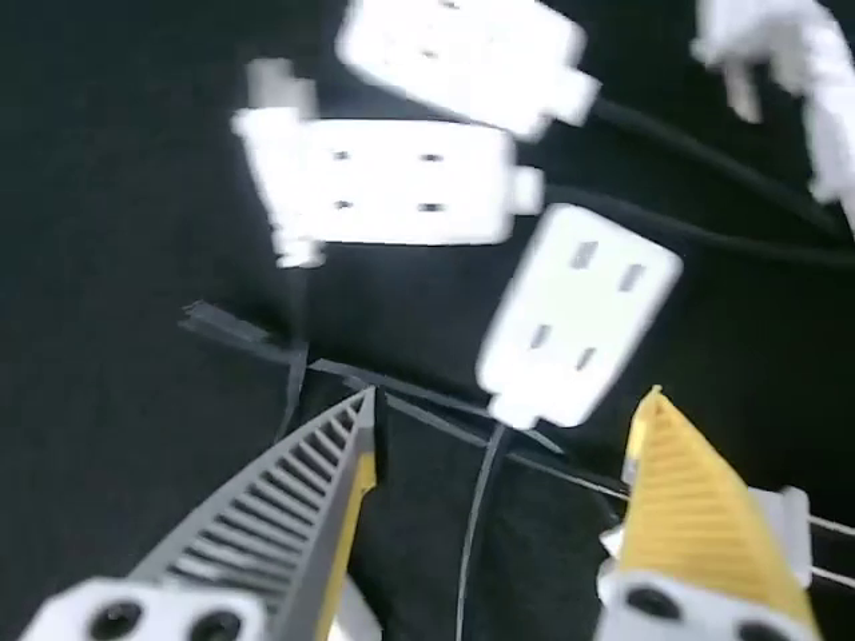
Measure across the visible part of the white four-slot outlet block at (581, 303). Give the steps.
Physical size ≈ 5.7 cm
Edges: (519, 429), (620, 226)
Size in pixels = √((620 − 519)² + (429 − 226)²) = 227 px
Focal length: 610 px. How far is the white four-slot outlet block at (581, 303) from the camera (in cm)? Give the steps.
Distance = focal length × physical size ÷ size in pixels = 610 × 5.7 ÷ 227 = 15.3 cm
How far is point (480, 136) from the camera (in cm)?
14.5
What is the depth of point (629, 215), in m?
0.158
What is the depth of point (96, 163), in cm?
18.3
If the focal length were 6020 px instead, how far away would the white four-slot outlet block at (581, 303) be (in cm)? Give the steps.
Distance = focal length × physical size ÷ size in pixels = 6020 × 5.7 ÷ 227 = 151.2 cm
